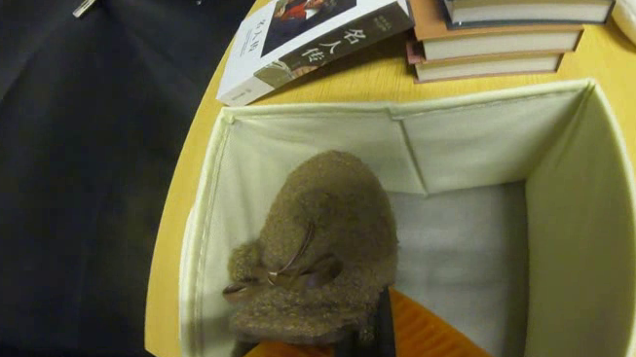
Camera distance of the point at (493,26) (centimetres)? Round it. approximately 22 cm
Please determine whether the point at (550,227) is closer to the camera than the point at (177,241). yes
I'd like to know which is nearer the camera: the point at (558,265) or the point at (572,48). the point at (558,265)
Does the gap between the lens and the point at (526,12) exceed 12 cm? yes
